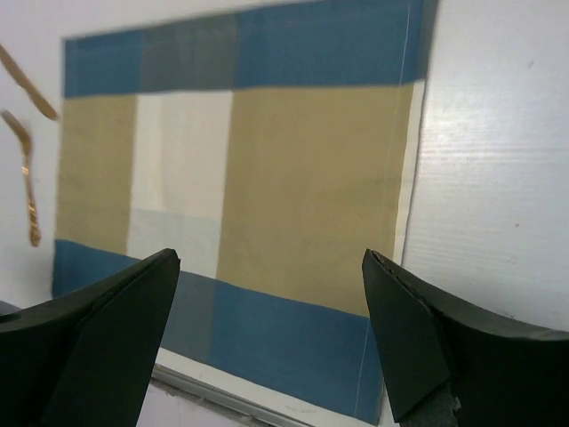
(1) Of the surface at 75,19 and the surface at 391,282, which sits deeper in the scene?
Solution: surface at 75,19
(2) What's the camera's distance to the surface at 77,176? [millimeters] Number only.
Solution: 476
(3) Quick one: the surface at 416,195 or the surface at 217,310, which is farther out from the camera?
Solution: surface at 217,310
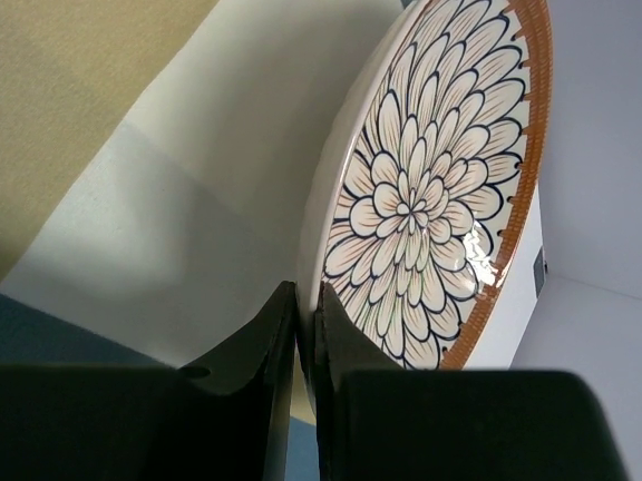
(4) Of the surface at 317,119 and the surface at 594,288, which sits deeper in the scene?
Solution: surface at 594,288
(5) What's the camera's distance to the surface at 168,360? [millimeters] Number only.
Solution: 166
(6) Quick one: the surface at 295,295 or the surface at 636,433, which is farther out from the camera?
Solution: surface at 636,433
